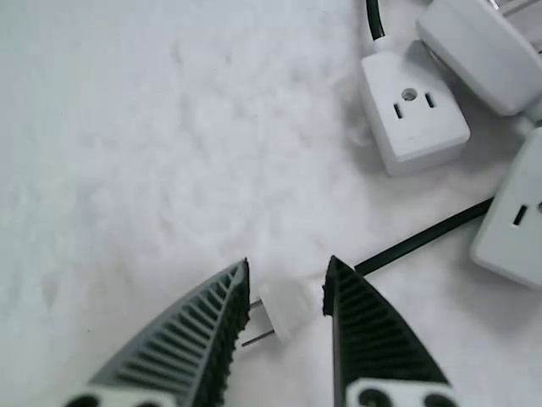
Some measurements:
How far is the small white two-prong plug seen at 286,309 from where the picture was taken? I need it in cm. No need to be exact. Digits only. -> 14
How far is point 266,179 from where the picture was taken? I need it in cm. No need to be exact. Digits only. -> 16
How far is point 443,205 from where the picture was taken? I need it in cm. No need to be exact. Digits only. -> 14
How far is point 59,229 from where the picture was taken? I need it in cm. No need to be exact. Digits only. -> 18
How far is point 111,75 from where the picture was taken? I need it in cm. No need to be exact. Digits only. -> 19
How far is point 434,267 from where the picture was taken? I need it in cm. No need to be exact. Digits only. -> 13
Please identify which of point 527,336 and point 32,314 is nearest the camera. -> point 527,336
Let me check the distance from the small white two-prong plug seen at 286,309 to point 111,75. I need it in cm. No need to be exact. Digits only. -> 14
